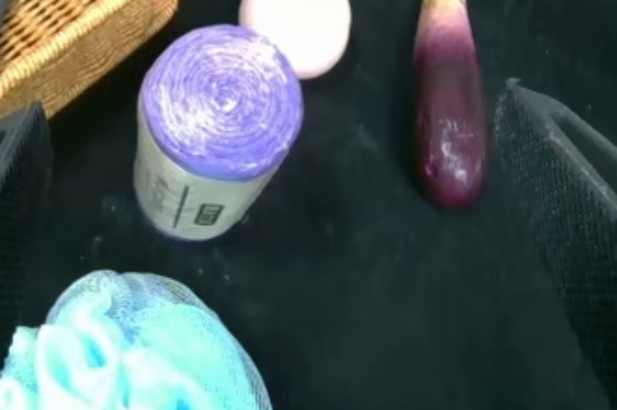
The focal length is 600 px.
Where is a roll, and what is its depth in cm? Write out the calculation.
Location: (220, 110)
Edges: (142, 87), (273, 174)
Span in the image = √((273 − 142)² + (174 − 87)²) = 157 px
Actual span ≈ 6.0 cm
Distance = focal length × actual span / span in the image = 600 × 6.0 / 157 = 22.9 cm
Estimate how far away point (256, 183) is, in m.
0.242
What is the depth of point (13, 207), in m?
0.099
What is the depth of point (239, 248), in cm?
32.0
